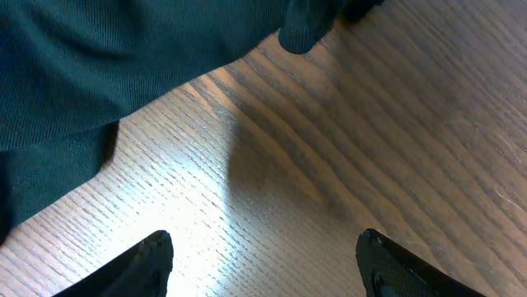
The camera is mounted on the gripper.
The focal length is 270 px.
<question>If the gripper moves 4 cm in the direction it points, is it still short of the dark garment seen at (97, 54), or not? Return a boolean.</question>
<answer>True</answer>
<question>left or right of the jaws: the dark garment seen at (97, 54)
Tell me briefly.</question>
<answer>Left for the dark garment seen at (97, 54).</answer>
